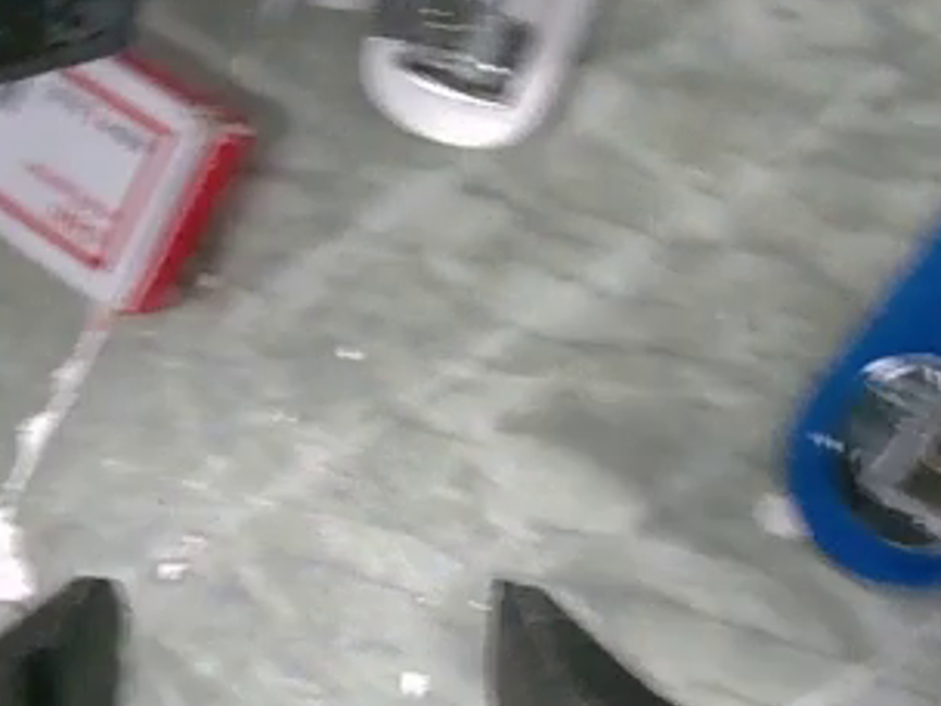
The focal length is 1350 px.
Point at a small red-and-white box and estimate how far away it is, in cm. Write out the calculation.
Position in the image: (88, 159)
Edges: (12, 242), (138, 54)
Apparent size = sqrt((138 - 12)^2 + (242 - 54)^2) = 226 px
True size: about 3.9 cm
Distance from the camera = focal length * true size / apparent size = 1350 * 3.9 / 226 = 23.3 cm
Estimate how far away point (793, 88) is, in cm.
20.4
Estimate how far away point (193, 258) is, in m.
0.24
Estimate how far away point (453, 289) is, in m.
0.23
